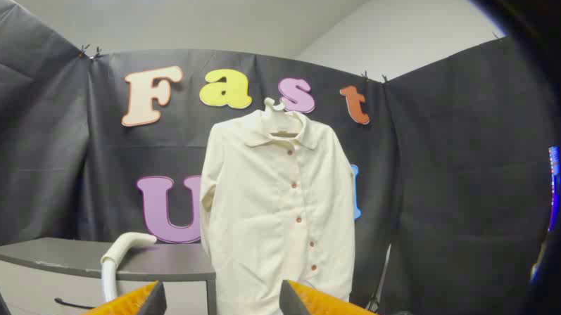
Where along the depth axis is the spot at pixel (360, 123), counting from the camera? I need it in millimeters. About 1236 mm
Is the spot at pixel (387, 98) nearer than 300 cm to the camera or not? Yes
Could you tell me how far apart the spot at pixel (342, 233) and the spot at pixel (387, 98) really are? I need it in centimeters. About 110.4 cm
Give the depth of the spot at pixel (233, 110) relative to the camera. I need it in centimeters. About 97.1 cm
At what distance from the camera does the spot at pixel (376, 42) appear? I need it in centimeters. About 135.2 cm
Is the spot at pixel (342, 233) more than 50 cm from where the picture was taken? Yes
